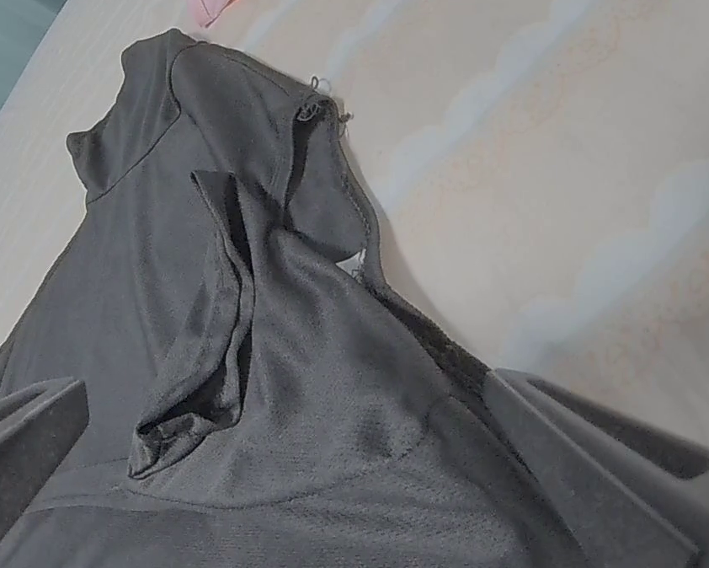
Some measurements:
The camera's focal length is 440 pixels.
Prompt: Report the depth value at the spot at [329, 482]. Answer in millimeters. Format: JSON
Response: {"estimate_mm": 151}

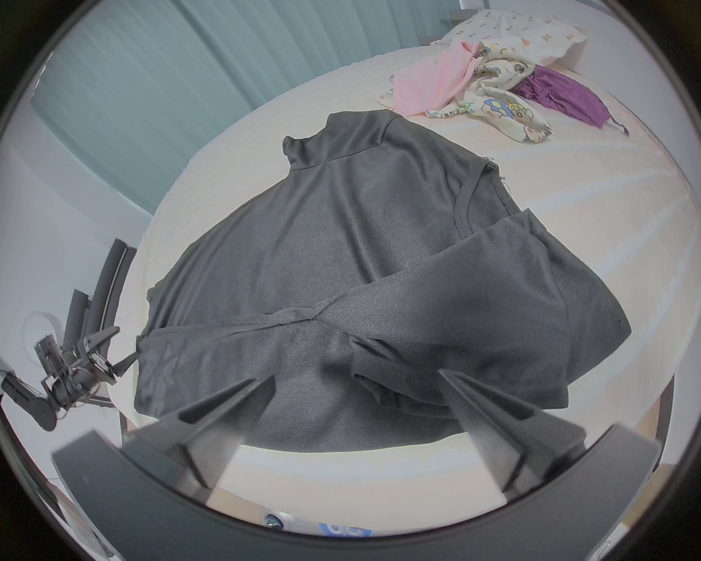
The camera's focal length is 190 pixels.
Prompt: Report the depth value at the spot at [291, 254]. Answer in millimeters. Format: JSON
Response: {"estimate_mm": 183}

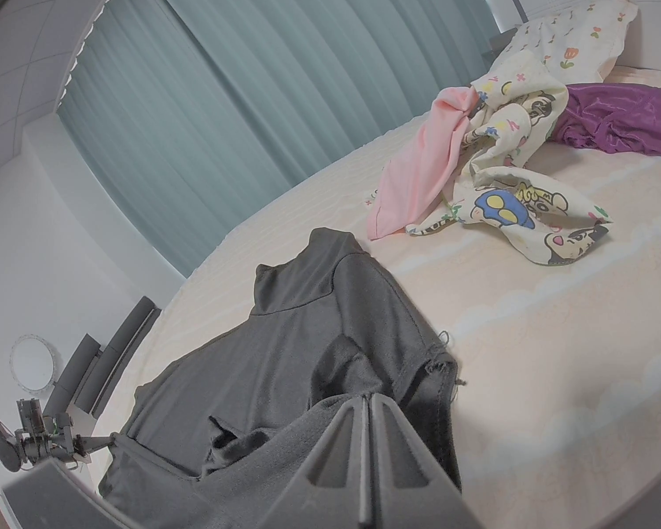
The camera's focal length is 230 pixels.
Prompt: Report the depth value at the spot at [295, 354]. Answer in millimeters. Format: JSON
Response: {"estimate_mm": 188}

